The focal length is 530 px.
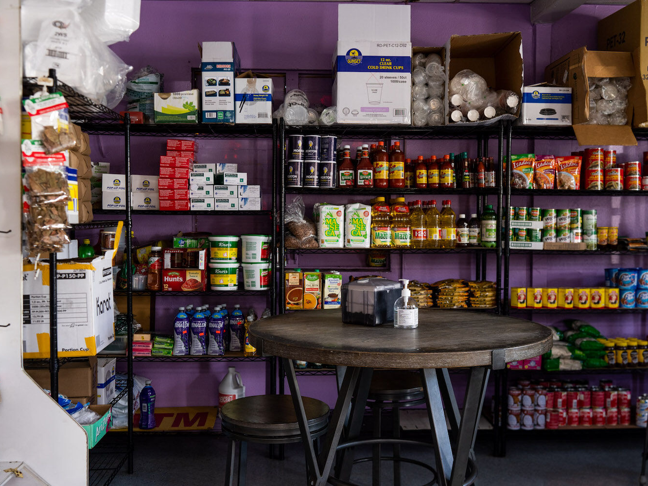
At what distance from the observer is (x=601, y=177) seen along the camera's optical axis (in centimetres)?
358

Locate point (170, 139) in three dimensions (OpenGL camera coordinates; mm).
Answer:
(-1038, 698, -3589)

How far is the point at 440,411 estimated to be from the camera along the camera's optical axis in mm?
1939

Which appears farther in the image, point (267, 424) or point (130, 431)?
point (130, 431)

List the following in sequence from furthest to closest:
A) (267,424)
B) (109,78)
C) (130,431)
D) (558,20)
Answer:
1. (558,20)
2. (130,431)
3. (109,78)
4. (267,424)

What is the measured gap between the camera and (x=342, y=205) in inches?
137

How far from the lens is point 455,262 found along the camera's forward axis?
3936mm

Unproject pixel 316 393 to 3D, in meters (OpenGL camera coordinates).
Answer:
(-0.05, -1.11, -3.92)

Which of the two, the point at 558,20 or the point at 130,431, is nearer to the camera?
the point at 130,431

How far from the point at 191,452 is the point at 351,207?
189 centimetres

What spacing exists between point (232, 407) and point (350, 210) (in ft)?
5.33

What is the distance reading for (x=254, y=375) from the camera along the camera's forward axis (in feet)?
12.7

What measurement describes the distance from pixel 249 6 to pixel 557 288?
116 inches

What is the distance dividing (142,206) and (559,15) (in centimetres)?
317

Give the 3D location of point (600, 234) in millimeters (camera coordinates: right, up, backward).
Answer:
(1924, 63, -3700)

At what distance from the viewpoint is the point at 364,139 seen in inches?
151

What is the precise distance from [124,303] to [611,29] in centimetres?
384

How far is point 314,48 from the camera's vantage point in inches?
151

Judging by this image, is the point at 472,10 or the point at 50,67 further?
the point at 472,10

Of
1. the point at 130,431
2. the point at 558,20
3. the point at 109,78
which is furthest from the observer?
the point at 558,20

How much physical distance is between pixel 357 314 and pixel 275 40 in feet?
8.18

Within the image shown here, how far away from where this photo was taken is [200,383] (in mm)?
3861

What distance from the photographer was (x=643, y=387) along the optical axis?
401cm
